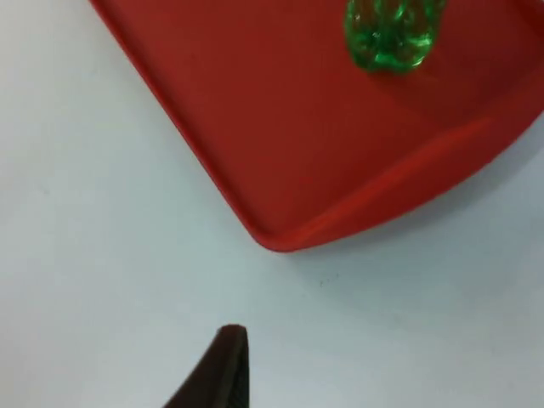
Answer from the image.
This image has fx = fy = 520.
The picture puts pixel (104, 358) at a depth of 327 millimetres.
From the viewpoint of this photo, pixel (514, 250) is 326 millimetres away.
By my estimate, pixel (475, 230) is 331 millimetres from the camera.
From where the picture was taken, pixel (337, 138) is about 350 millimetres away.
